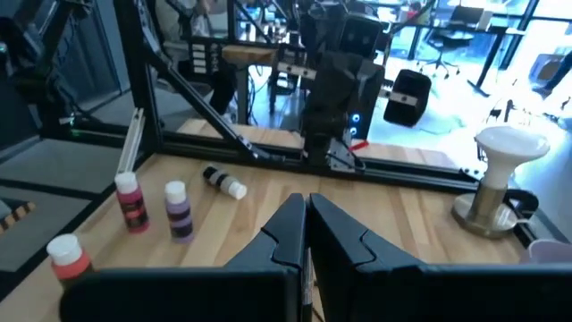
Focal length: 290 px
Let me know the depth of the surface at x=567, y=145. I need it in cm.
274.6 centimetres
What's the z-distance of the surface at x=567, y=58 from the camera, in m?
3.591 metres
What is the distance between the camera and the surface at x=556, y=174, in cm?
230.6 centimetres
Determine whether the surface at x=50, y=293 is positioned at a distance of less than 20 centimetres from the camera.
No
